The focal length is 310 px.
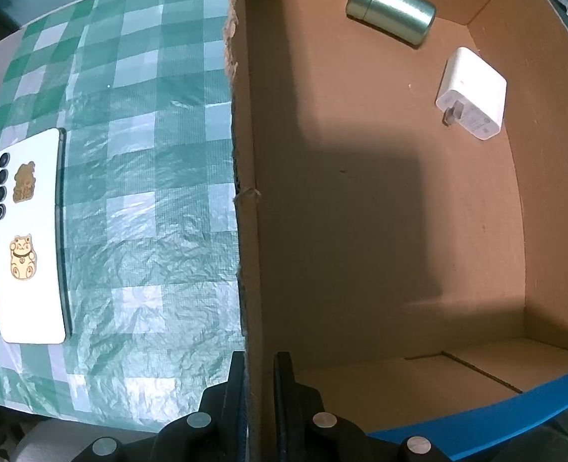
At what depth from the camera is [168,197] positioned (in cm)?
17.8

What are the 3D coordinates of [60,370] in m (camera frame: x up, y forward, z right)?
(-0.093, 0.158, -0.158)

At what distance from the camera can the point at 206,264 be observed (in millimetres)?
176

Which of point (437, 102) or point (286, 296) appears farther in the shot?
point (437, 102)

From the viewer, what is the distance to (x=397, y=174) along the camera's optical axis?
190 millimetres

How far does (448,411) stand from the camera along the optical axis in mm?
98

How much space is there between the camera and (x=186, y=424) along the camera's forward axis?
66mm

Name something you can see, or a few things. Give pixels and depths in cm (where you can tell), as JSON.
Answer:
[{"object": "white charger", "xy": [472, 93], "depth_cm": 17.4}, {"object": "open cardboard box", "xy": [249, 223], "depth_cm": 7.4}, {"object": "pale green metal tin", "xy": [389, 8]}, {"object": "white phone", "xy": [31, 239], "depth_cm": 16.2}]

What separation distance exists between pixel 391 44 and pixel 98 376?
1.071ft

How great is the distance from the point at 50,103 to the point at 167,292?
0.185m

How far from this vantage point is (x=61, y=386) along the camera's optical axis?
15.7 cm

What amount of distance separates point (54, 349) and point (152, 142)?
159mm

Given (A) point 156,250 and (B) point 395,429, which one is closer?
(B) point 395,429

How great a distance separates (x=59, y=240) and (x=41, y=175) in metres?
0.052

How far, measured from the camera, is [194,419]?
0.223ft

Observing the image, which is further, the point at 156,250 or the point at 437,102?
the point at 437,102

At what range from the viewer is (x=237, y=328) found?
17.4 cm

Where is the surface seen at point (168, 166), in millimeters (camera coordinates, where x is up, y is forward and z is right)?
(42, 180, -71)
